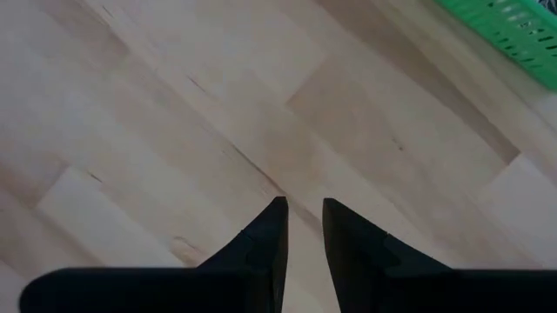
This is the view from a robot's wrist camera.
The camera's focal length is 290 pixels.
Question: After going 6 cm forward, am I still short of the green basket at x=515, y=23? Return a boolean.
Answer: True

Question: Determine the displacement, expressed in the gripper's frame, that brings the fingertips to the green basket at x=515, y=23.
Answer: It's 0.124 m right, 0.072 m up and 0.083 m forward in the gripper's frame.

